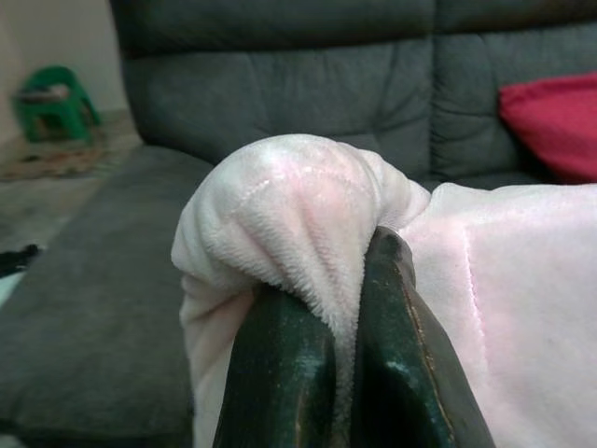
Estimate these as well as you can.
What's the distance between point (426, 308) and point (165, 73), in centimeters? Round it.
89 cm

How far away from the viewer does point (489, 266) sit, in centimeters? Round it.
11 cm

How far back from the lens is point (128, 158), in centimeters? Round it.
83 cm

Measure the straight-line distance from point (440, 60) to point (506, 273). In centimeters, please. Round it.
90 cm

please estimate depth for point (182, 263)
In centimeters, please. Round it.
9 cm

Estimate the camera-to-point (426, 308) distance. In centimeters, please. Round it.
7 cm

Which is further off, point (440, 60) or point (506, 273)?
Point (440, 60)

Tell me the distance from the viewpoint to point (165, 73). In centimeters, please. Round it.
82 cm

